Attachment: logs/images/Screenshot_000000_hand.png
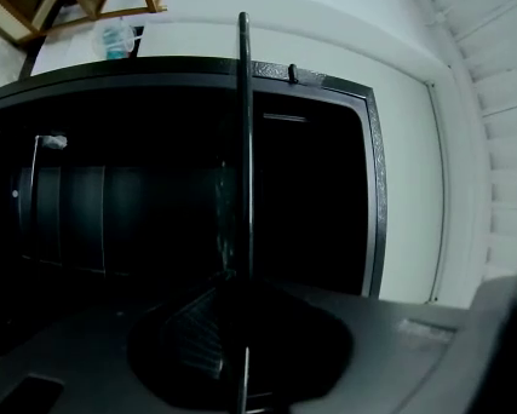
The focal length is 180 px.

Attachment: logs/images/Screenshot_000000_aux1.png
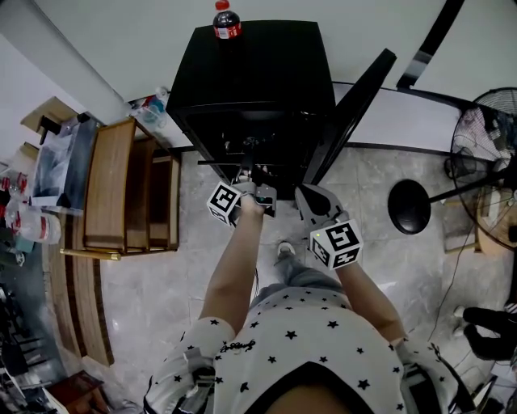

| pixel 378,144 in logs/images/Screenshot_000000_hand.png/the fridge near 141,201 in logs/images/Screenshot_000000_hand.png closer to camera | pixel 378,144 in logs/images/Screenshot_000000_hand.png |
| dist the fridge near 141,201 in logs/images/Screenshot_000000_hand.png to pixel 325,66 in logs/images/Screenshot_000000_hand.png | 1.023 m |
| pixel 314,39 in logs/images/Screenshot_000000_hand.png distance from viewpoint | 0.741 m |
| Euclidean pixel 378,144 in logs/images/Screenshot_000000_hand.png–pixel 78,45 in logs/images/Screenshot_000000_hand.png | 0.926 m |
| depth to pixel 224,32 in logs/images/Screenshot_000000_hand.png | 0.612 m |
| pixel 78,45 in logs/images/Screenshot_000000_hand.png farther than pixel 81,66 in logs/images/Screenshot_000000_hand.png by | 0.209 m |
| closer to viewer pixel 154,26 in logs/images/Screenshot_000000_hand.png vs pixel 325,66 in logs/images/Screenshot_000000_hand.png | pixel 154,26 in logs/images/Screenshot_000000_hand.png |
